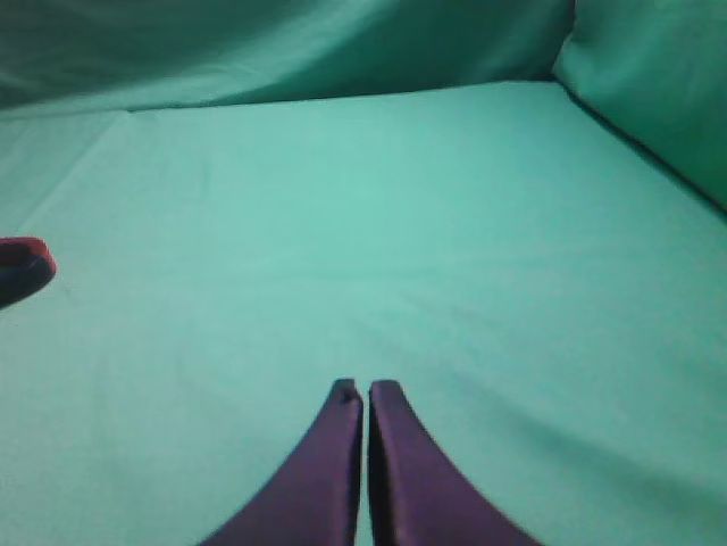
> Is the separation between the wall seen at (659, 81) and the camera under 0.8 meters?
yes
> What's the camera's distance to the spot at pixel (23, 115) (meters)?
0.644 meters
> Depth to the spot at pixel (327, 254), please. Answer in meters.
0.409 meters
> Quick one: depth of the spot at pixel (151, 366) (meters)?
0.330 meters
> What's the z-distance of the spot at pixel (67, 72) from the camera (meters)?
0.636 meters
> 0.38 meters: is the spot at pixel (686, 404) farther than that from the camera?
no
